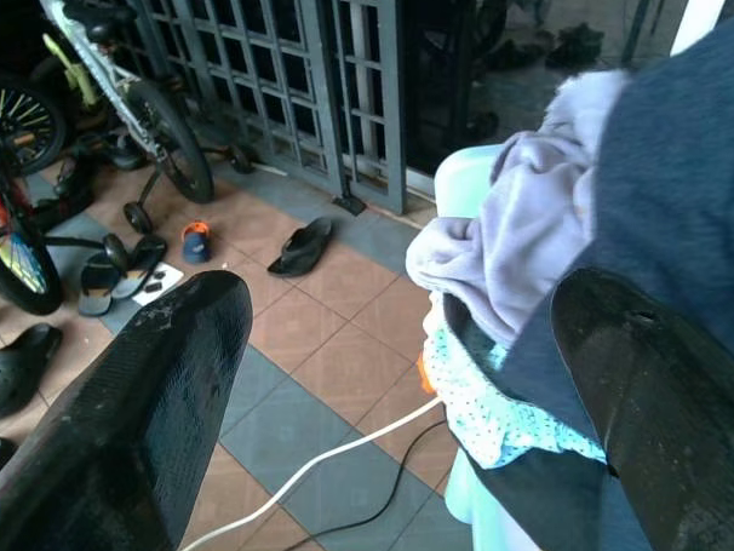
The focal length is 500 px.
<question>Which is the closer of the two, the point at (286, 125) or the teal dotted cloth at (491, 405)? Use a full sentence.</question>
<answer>Of the teal dotted cloth at (491, 405) and the point at (286, 125), the one nearer the lens is the teal dotted cloth at (491, 405).</answer>
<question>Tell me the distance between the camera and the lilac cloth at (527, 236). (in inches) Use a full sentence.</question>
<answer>The camera is separated from the lilac cloth at (527, 236) by 10.1in.</answer>
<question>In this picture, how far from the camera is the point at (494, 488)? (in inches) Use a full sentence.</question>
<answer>From where the picture was taken, the point at (494, 488) is about 11.1in away.</answer>
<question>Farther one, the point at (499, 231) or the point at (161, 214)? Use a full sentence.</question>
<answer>Of the two, the point at (499, 231) and the point at (161, 214), the farther is the point at (161, 214).</answer>
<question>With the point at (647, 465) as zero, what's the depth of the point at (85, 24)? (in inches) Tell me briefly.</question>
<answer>Depth-wise, the point at (85, 24) exceeds the point at (647, 465) by 44.9in.</answer>
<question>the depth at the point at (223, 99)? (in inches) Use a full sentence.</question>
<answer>The point at (223, 99) has a depth from the camera of 59.7in.</answer>
